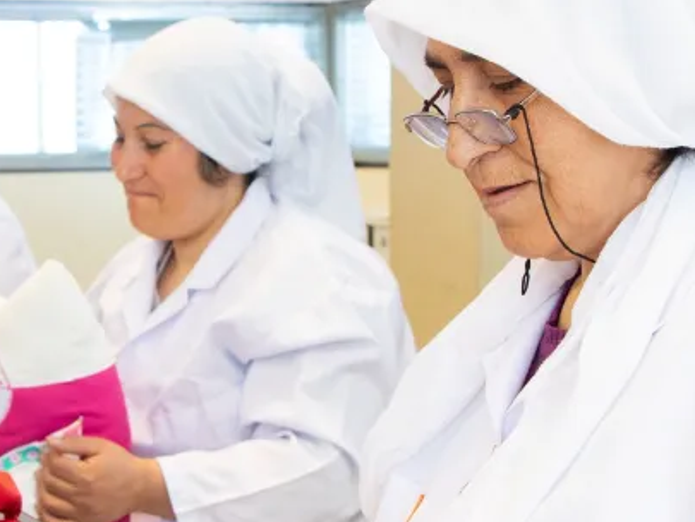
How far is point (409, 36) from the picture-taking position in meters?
1.56

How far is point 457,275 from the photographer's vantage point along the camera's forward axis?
4.50 meters

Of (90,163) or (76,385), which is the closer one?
(76,385)

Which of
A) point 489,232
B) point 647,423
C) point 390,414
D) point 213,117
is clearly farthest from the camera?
point 489,232

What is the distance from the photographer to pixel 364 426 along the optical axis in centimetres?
247

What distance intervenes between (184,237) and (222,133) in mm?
197

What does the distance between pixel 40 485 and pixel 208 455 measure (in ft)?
0.94

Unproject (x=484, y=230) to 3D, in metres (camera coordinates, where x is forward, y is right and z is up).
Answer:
(4.42, 0.36, 0.08)

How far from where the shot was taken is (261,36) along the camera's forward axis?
9.12 feet

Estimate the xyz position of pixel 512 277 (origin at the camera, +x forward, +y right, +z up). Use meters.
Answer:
(1.56, 0.15, -0.02)

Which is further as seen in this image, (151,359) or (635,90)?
(151,359)

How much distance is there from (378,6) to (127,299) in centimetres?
138

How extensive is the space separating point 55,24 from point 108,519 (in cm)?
315

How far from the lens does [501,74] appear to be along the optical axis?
1.38m

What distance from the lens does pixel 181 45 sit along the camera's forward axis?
8.68 feet

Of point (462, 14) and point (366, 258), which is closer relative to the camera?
point (462, 14)

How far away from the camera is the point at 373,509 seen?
163 cm

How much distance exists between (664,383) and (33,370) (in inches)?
44.4

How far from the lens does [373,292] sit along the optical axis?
2528mm

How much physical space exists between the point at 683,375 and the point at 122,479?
1175 mm

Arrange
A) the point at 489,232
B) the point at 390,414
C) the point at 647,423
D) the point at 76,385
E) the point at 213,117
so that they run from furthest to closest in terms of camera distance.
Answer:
the point at 489,232 → the point at 213,117 → the point at 76,385 → the point at 390,414 → the point at 647,423

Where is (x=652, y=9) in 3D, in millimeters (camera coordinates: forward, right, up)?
(1265, 226, 187)

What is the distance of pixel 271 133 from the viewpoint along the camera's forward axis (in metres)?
2.68
